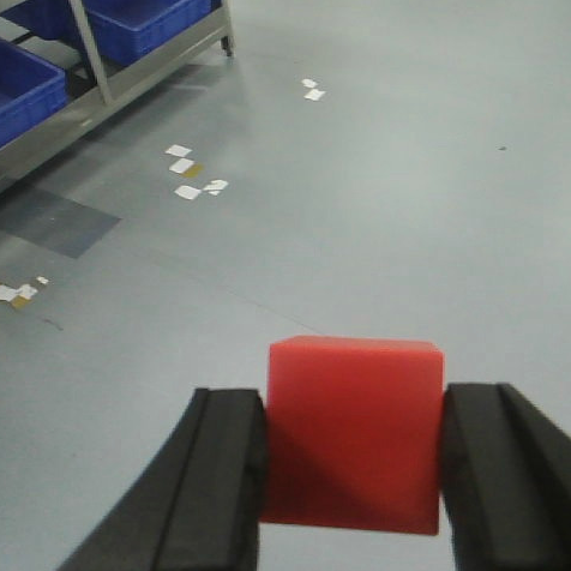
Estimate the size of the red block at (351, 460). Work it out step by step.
Real size ~ 3.3 cm
Endpoints: (349, 527), (357, 339)
Apparent size = sqrt((357 - 349)**2 + (527 - 339)**2) = 188 px
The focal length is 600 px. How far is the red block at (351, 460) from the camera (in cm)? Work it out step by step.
Depth = focal length * real size / apparent size = 600 * 3.3 / 188 = 10.5 cm
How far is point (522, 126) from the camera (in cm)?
190.5
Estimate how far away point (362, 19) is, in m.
2.525
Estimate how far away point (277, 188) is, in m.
1.604
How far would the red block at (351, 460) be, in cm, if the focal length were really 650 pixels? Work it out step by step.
Depth = focal length * real size / apparent size = 650 * 3.3 / 188 = 11.4 cm
